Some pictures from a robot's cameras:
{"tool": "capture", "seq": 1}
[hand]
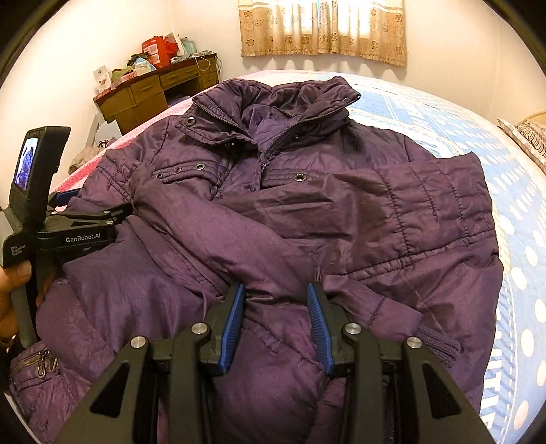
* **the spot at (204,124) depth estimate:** 19 cm
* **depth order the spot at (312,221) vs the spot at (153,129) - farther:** the spot at (153,129)
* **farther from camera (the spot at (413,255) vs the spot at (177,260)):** the spot at (177,260)
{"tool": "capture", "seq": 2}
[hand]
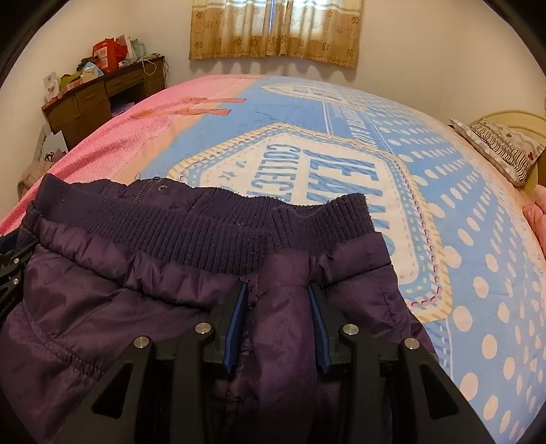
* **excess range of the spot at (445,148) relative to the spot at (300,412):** 38 cm
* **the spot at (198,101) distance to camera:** 44 cm
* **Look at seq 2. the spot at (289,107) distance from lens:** 41 cm
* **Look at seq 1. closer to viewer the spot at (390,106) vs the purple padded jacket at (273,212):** the purple padded jacket at (273,212)
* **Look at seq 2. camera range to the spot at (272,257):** 12 cm
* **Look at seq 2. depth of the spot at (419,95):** 119 cm
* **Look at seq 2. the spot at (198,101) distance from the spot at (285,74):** 139 cm
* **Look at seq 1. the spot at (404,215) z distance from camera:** 11 cm
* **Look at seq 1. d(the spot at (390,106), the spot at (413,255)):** 45 cm
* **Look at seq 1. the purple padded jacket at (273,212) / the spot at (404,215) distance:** 8 cm
